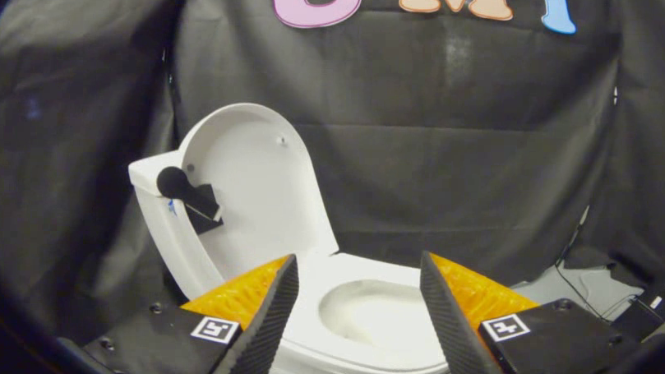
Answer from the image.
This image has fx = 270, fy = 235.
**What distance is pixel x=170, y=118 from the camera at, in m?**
Roughly 0.724m.

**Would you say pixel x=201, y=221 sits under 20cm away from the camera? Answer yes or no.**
no

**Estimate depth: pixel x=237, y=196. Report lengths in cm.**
45.0cm from the camera.

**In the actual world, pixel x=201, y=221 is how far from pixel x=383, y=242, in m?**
0.600m

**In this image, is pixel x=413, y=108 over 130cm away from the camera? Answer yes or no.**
no

